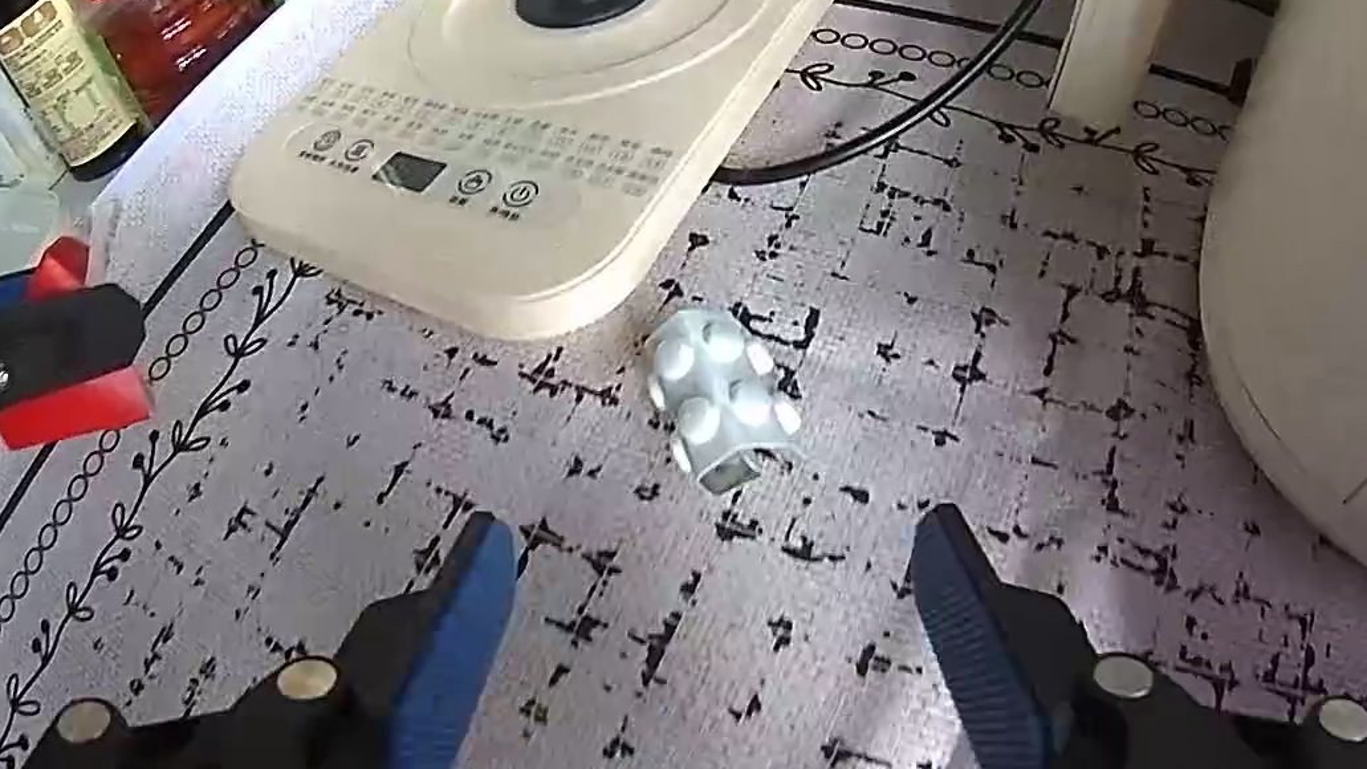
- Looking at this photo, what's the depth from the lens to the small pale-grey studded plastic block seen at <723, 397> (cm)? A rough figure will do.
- 19 centimeters
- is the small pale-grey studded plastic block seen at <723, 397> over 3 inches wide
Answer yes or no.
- No
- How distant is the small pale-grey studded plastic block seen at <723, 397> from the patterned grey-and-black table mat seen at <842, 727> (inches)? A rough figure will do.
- 3 inches
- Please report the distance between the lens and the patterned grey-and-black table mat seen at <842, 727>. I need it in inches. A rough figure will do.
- 6 inches
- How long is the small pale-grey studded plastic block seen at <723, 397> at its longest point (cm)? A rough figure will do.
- 5 centimeters
